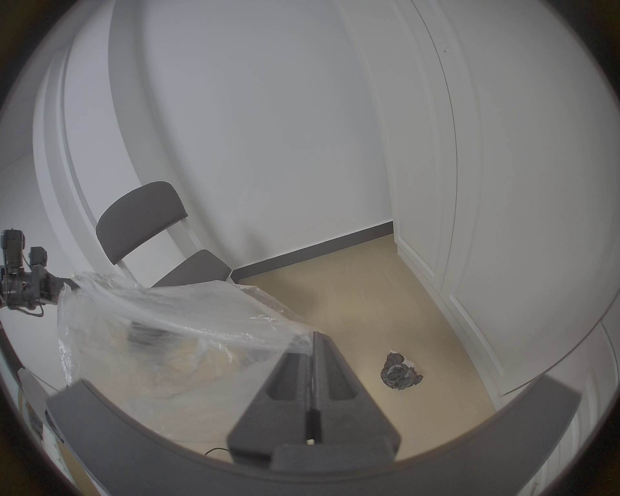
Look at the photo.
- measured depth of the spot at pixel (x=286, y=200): 0.902m.
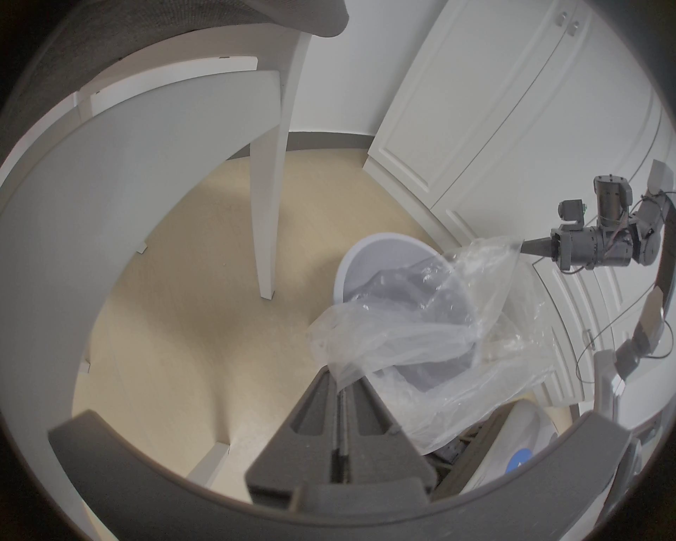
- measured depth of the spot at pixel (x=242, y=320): 0.349m.
